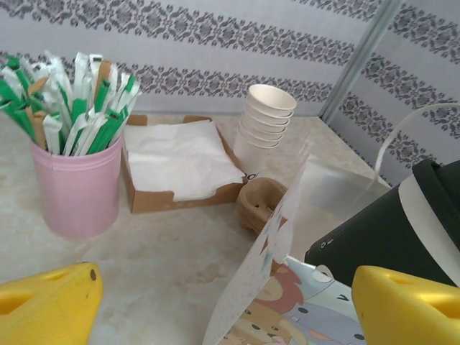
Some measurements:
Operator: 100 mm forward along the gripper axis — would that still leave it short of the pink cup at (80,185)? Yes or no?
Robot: yes
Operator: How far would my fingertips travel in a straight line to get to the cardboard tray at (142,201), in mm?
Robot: 381 mm
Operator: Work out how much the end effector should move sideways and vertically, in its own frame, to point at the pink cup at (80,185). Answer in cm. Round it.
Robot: left by 18 cm, then down by 9 cm
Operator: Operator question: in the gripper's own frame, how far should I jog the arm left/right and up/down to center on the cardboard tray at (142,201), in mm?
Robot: left by 135 mm, then down by 164 mm
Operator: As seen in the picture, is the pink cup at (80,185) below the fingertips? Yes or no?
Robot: no
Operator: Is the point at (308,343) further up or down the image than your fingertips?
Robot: down
